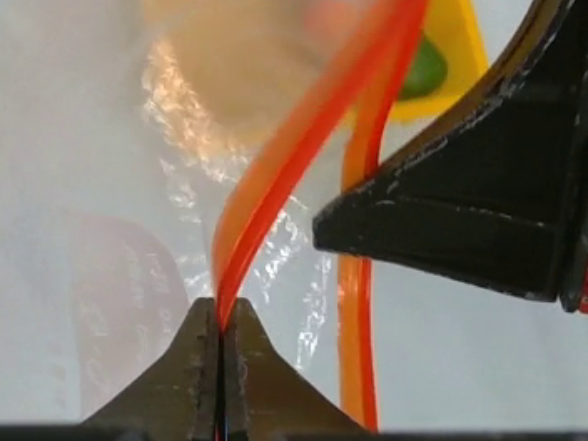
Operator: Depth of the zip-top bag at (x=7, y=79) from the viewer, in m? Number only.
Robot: 0.408
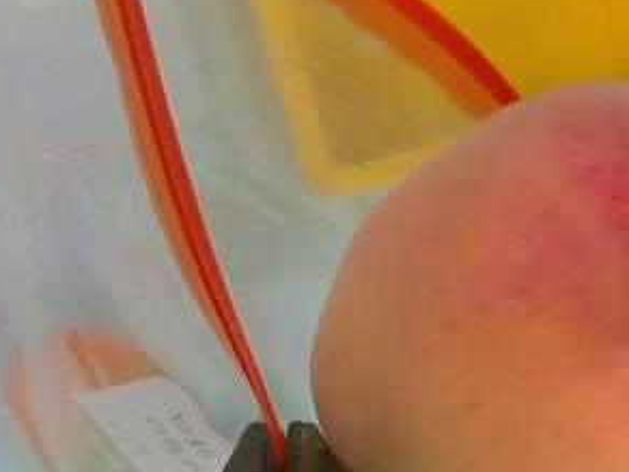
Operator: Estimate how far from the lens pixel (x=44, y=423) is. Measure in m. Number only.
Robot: 0.378
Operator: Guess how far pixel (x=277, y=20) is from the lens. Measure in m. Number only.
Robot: 0.391
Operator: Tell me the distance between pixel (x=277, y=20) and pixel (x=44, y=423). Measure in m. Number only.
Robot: 0.211
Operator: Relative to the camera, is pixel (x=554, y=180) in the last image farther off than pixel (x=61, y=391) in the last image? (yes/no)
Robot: No.
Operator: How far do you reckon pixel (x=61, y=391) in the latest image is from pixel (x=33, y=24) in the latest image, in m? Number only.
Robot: 0.170
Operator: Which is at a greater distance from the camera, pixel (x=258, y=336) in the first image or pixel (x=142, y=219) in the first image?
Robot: pixel (x=142, y=219) in the first image
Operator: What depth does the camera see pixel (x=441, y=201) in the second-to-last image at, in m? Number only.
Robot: 0.203
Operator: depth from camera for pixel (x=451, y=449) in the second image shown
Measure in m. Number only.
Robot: 0.103
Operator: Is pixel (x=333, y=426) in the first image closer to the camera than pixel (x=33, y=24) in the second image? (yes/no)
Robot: Yes.
